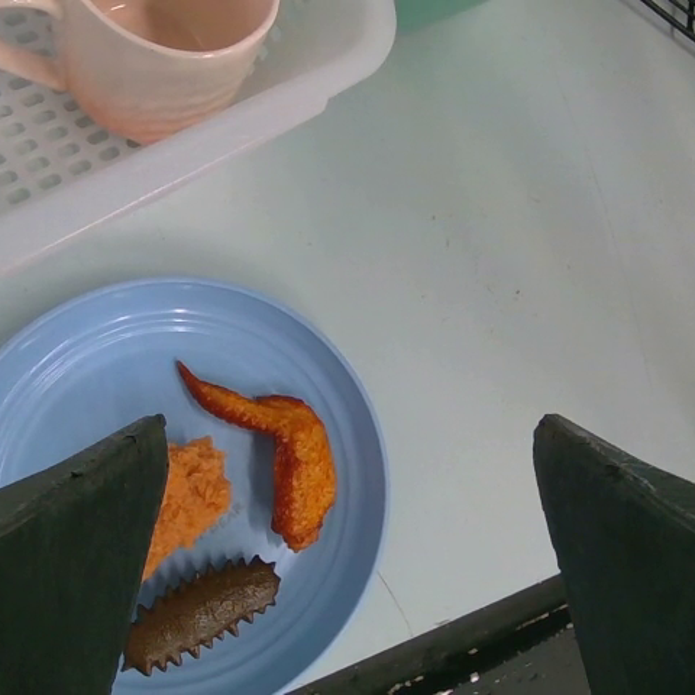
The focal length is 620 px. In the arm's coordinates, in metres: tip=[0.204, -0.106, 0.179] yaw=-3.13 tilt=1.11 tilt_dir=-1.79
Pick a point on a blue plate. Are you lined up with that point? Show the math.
Blue plate: at (81, 375)
Spot straight below the gripper: (215, 447)
Gap right in the picture ≈ -0.059 m
Gap up in the picture ≈ 0.033 m
Picture right, in the arm's axes = (cos(yaw), sin(yaw)) = (cos(-3.13), sin(-3.13)) = (-1.000, -0.012)
Picture up, in the arm's axes = (-sin(yaw), cos(yaw)) = (0.012, -1.000)
Move = gap right × picture right + gap up × picture up = -0.059 × (-1.000, -0.012) + 0.033 × (0.012, -1.000) = (0.059, -0.032) m
Target = tip + move = (0.204, -0.106) + (0.059, -0.032) = (0.263, -0.138) m
Length of the move = √(0.059² + (-0.032)²) = 0.067 m
Lined up (within 0.02 m)? 0.067 ≥ 0.02, so no
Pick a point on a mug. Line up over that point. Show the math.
Mug: at (154, 64)
Spot straight below the gripper: (215, 447)
Gap right in the picture ≈ -0.042 m
Gap up in the picture ≈ 0.144 m
Picture right, in the arm's axes = (cos(yaw), sin(yaw)) = (cos(-3.13), sin(-3.13)) = (-1.000, -0.012)
Picture up, in the arm's axes = (-sin(yaw), cos(yaw)) = (0.012, -1.000)
Move = gap right × picture right + gap up × picture up = -0.042 × (-1.000, -0.012) + 0.144 × (0.012, -1.000) = (0.044, -0.143) m
Target = tip + move = (0.204, -0.106) + (0.044, -0.143) = (0.248, -0.249) m
Length of the move = √(0.044² + (-0.143)²) = 0.150 m
Lined up already (within 0.02 m)? 0.150 ≥ 0.02, so no
